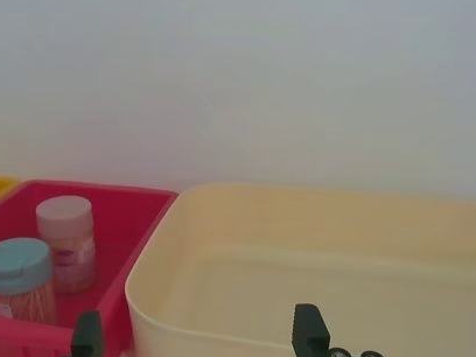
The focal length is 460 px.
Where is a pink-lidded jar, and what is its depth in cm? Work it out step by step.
Position in the image: (63, 217)
Edge pixels: (62, 196), (73, 292)
Apparent span = sqrt((73 - 62)^2 + (292 - 196)^2) = 97 px
Real span: about 9.0 cm
Distance = focal length * real span / apparent span = 460 * 9.0 / 97 = 42.7 cm
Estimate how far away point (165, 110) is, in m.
0.513
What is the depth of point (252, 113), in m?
0.493
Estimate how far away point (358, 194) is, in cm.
47.5
